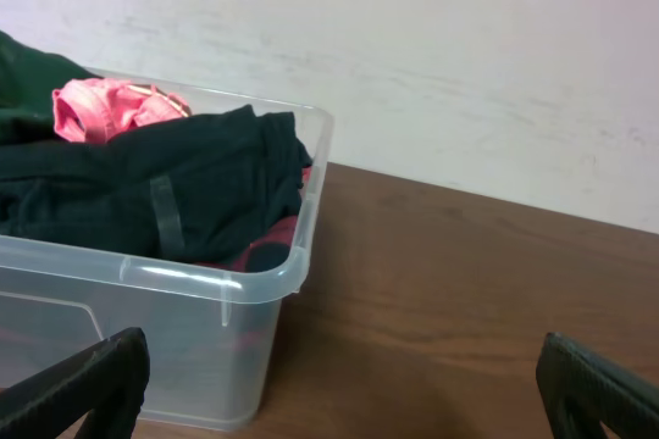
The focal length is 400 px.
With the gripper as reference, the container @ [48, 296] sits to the left.
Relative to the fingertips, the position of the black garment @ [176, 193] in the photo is higher.
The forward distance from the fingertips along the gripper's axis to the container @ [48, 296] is 3 in.
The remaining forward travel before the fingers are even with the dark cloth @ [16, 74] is 11 in.
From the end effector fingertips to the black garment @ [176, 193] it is 8 in.
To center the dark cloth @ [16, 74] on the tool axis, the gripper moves 11 in to the left and 2 in up.
